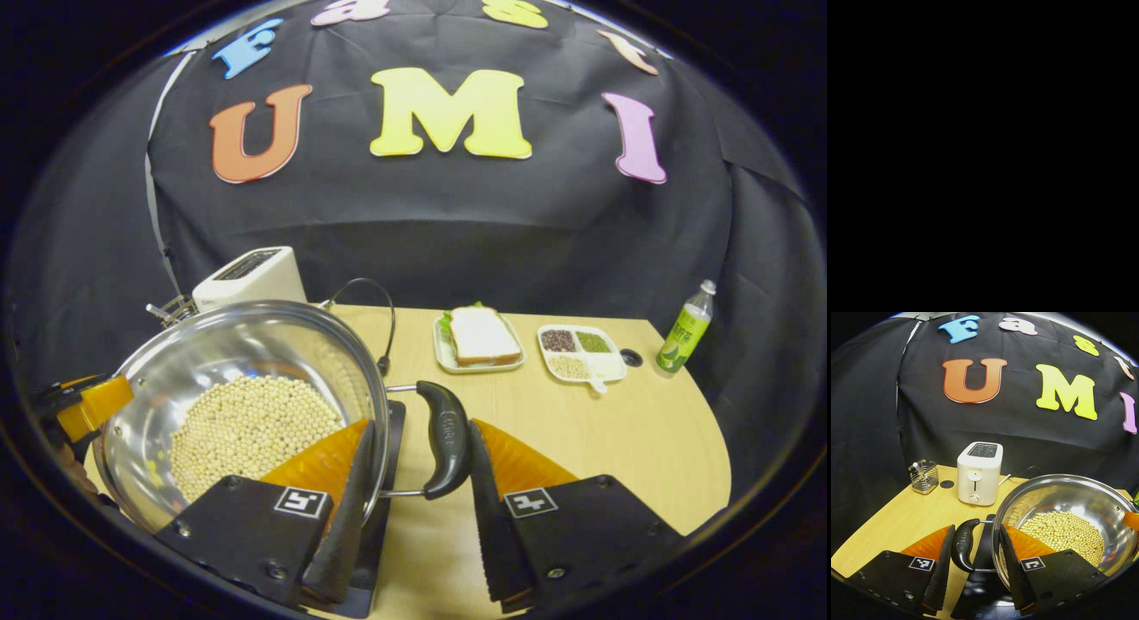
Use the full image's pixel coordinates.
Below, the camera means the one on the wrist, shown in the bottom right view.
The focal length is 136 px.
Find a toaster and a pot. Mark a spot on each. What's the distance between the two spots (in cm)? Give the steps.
Toaster: pixel (979, 472), depth ≈ 36.3 cm
Pot: pixel (1072, 513), depth ≈ 21.6 cm
Gap in the image plane ≈ 20.8 cm
Depth gap = 36.3 - 21.6 = 14.7 cm
Total distance = sqrt(gap in the image plane^2 + depth gap^2) = sqrt(20.8^2 + 14.7^2) = 25.5 cm
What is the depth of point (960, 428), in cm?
67.8
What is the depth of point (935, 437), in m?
0.715
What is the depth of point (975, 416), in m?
0.643
